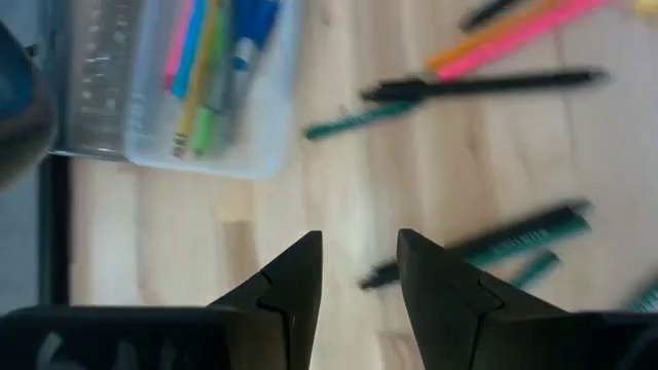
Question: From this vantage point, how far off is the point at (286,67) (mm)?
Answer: 261

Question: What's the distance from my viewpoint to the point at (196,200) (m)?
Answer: 0.287

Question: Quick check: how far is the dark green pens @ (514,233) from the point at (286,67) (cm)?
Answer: 19.9

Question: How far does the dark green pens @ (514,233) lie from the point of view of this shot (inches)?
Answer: 7.7

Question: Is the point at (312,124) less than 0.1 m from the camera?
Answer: no

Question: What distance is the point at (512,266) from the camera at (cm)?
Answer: 20.1

